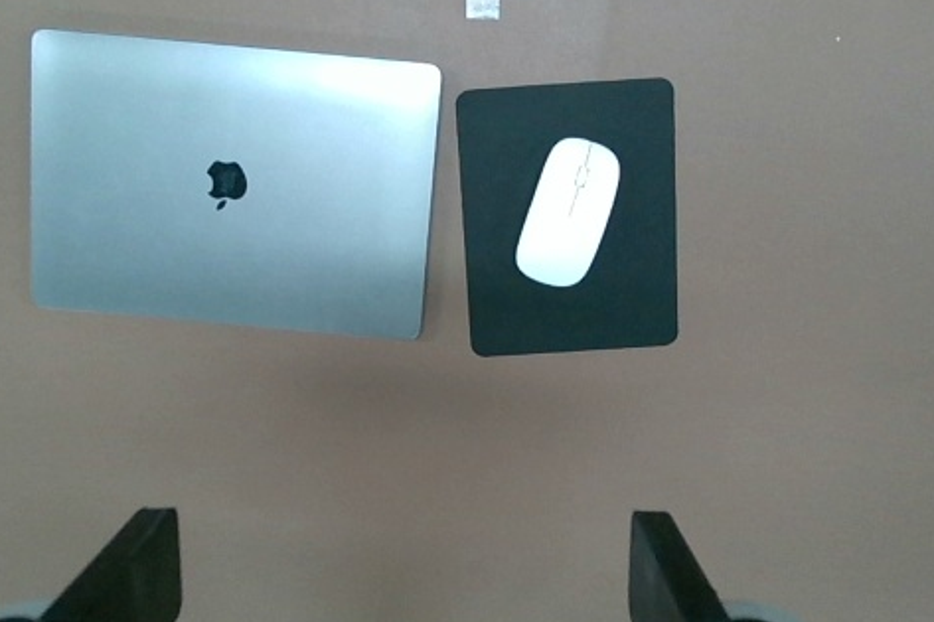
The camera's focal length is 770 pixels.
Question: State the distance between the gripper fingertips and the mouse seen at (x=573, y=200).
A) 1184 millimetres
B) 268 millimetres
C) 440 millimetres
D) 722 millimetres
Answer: C

